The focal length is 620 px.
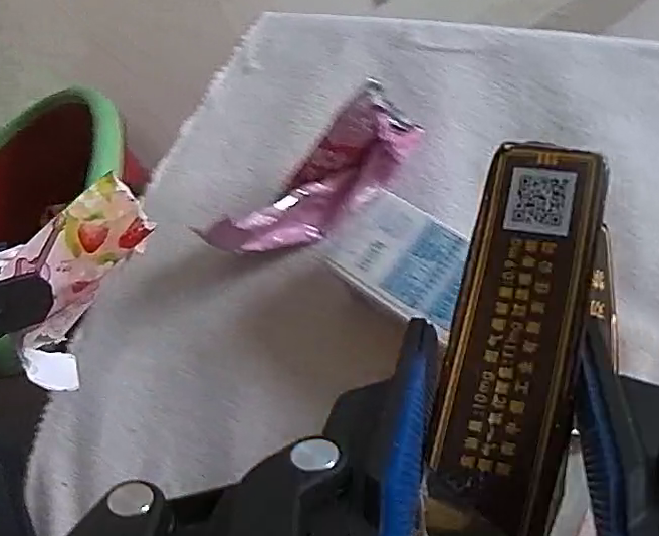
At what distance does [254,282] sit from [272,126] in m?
0.118

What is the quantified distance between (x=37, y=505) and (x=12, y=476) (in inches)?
1.92

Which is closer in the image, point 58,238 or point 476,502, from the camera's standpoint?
point 476,502

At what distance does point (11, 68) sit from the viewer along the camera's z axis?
0.503m

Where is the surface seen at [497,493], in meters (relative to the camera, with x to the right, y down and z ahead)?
(0.027, 0.040, 0.100)

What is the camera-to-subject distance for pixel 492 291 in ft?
0.358

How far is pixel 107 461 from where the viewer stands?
1.158 ft

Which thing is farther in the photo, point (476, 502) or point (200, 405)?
point (200, 405)

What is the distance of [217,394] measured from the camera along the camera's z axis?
1.145 feet

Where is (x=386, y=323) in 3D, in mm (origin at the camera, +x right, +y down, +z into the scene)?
(30, 29, 331)

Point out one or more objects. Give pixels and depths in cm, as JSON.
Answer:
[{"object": "dark brown cigarette pack", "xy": [513, 345], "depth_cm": 10.5}]

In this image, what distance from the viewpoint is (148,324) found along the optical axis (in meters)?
0.386

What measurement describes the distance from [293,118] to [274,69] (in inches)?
2.22

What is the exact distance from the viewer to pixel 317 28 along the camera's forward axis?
0.457m

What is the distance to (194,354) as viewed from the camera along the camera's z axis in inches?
14.38

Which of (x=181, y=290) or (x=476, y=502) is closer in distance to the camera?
(x=476, y=502)

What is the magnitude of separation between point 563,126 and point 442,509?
298 mm

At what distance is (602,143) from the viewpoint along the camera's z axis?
33.0 centimetres
